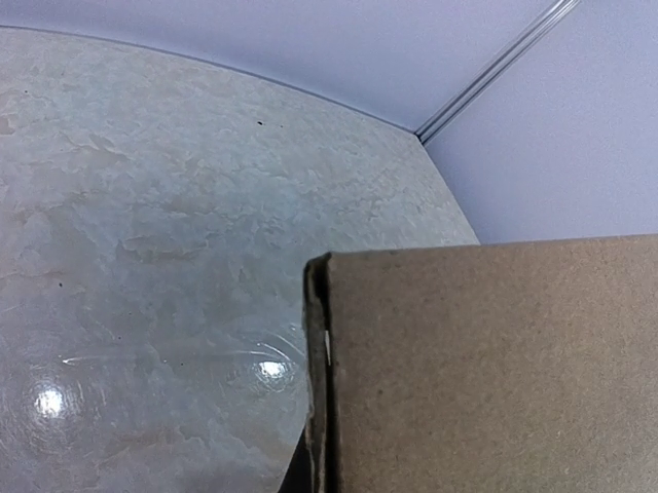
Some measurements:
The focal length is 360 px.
the spot at pixel <317, 148> depth from viewpoint ... 509 millimetres
the spot at pixel <109, 179> z distance from camera ... 278 millimetres
distance between the spot at pixel <203, 44> and the spot at pixel <257, 85> ... 111 millimetres
depth at the spot at pixel <257, 85> ... 509 millimetres
